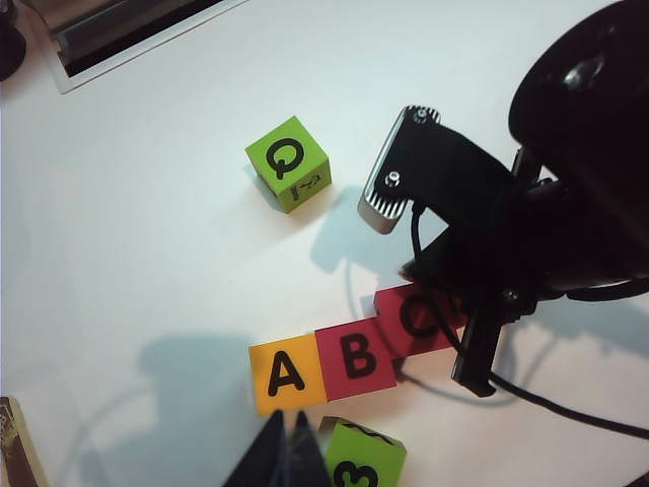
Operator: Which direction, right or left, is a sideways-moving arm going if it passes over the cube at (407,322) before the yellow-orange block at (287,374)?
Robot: Left
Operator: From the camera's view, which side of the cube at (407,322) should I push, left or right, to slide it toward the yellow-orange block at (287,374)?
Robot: Right
